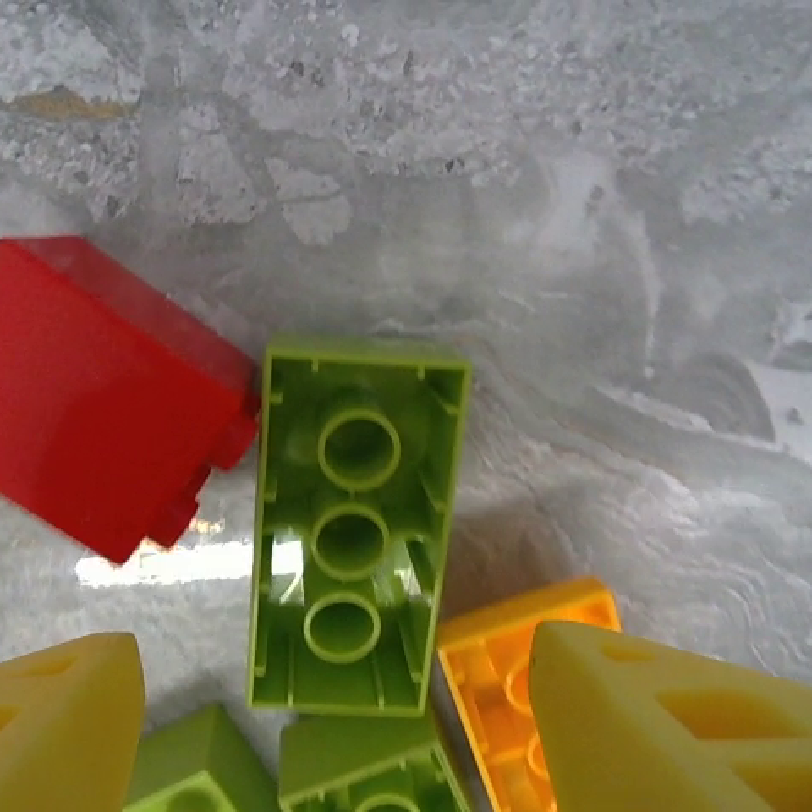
Q: Which direction and how far sideways to align the fingertips with the small red block near [68, 388]?
A: 0.036 m left
B: 0.036 m right
A: A
Q: Which direction and how far sideways to align the fingertips with the lime green brick near [362, 762] (meters)?
A: 0.005 m right
Q: What's the image-vertical offset of the small red block near [68, 388] from the gripper's line in the wrist camera?
A: 0.036 m up
B: 0.036 m down
A: A
Q: Where along the depth axis is the small red block near [68, 388], counting from the camera?
A: 0.061 m
B: 0.089 m
A: B
Q: Given the gripper's current pointing direction, how far ahead of the fingertips is the lime green brick near [362, 762]?
A: 0.022 m
B: 0.012 m
C: 0.041 m
A: B
